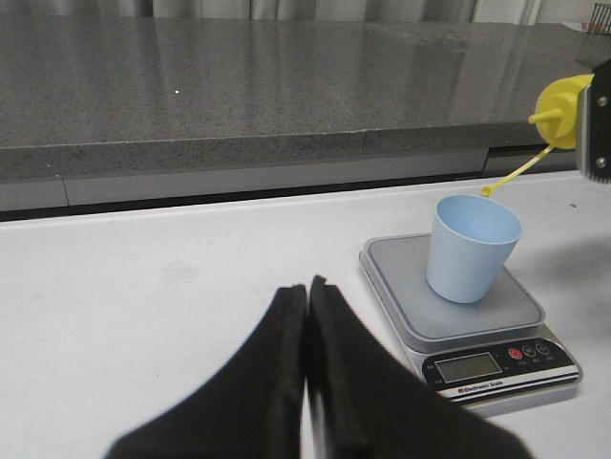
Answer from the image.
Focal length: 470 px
Input: Point <88, 117> or point <520, 345>, which one's closer?
Output: point <520, 345>
Input: Point <130, 238> or point <403, 32>, which one's closer?
Output: point <130, 238>
Input: Point <170, 381> or point <101, 308>, which one's closer?
Output: point <170, 381>
Input: Camera distance of point <219, 82>? I need it in inches. Number only.
Output: 28.6
